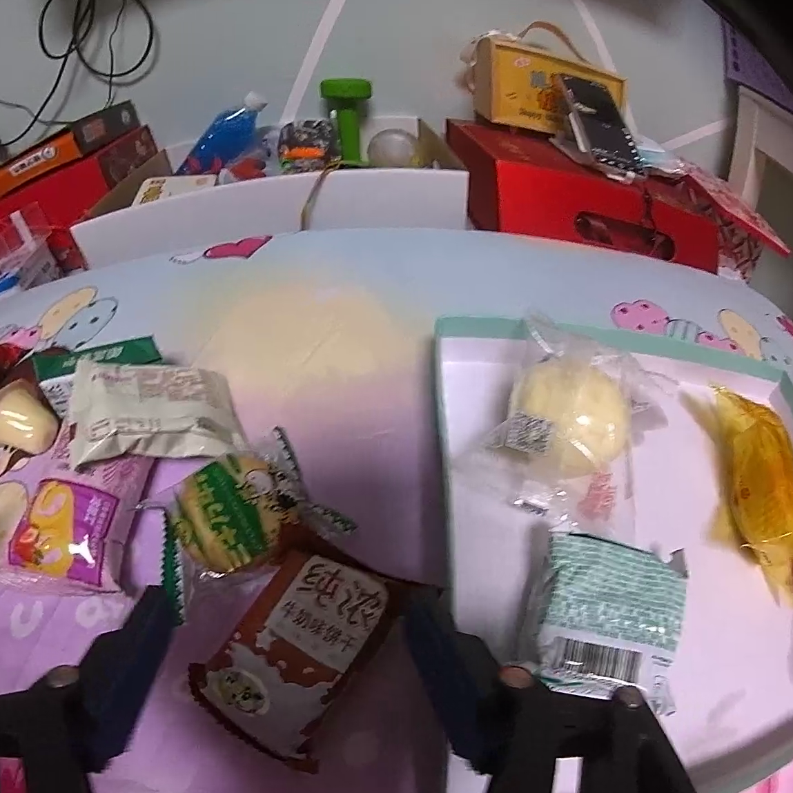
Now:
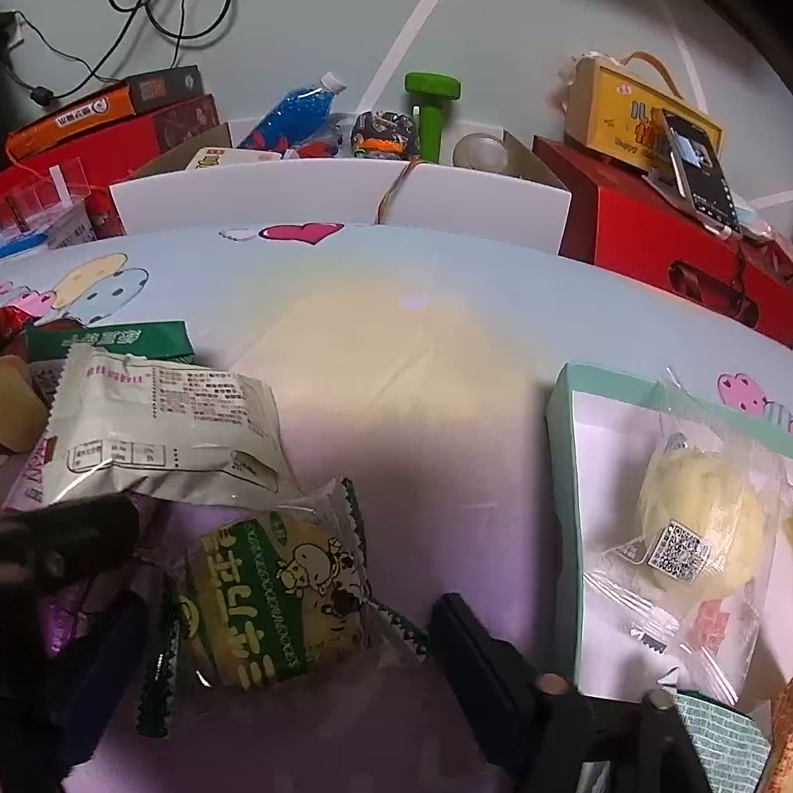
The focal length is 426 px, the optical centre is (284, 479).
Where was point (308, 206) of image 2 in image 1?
[242, 223]
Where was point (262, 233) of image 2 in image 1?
[205, 254]
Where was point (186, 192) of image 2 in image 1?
[137, 226]
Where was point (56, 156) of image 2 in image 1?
[14, 202]
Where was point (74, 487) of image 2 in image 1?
[92, 451]
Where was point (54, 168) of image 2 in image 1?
[14, 213]
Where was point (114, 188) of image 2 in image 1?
[73, 229]
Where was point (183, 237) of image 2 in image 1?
[141, 266]
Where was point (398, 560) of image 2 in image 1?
[322, 476]
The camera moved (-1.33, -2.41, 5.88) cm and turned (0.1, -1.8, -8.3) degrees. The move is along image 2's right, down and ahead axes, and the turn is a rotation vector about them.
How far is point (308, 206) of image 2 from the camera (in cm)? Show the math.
Same point in image 1: (242, 223)
Lens distortion: too large to triangulate
Depth by eye ~ 29.5 cm
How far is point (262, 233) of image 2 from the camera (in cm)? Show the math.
Same point in image 1: (205, 254)
Lens distortion: too large to triangulate
Depth by eye ~ 26.3 cm
